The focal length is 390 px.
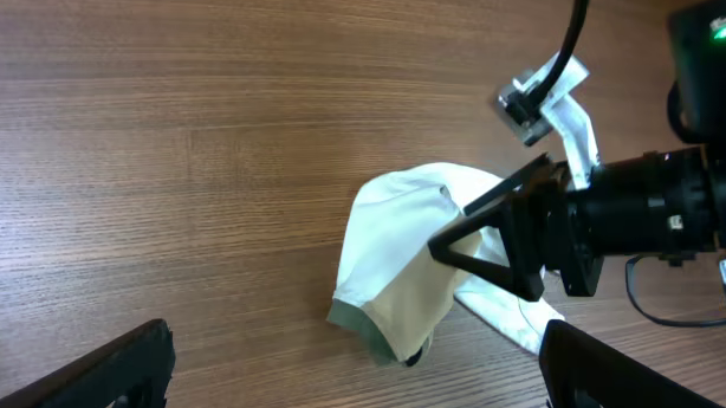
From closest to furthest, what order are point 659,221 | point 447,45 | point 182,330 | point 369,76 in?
point 659,221 < point 182,330 < point 369,76 < point 447,45

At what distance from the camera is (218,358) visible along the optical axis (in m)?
0.285

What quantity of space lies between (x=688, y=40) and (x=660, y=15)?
495 millimetres

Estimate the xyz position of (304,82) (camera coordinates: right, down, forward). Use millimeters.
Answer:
(-53, -110, 345)

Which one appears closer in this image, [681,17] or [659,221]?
[681,17]

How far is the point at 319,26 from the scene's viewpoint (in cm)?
35.9

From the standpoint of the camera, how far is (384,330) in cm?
29.4

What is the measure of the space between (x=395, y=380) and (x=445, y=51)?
1.067ft

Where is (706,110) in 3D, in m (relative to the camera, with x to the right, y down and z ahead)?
(0.158, -0.043, 0.176)

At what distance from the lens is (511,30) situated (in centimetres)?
43.9

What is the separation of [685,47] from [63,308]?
15.32 inches

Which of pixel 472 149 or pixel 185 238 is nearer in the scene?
pixel 185 238

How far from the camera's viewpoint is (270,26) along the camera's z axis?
0.343 meters

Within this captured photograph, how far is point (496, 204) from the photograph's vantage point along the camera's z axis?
22.8 cm

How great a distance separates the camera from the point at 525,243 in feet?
0.720

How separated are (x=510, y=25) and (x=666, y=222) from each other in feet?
1.063

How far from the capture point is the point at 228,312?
0.961 feet

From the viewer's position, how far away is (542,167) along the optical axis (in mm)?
255

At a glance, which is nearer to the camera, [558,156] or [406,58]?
[406,58]

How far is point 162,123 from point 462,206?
0.881 ft

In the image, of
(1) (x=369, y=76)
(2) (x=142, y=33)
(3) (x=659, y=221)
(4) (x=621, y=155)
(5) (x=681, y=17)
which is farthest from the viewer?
(4) (x=621, y=155)

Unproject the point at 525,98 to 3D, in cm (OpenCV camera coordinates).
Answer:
(9.2, -6.0, 21.8)

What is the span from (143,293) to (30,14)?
225 millimetres
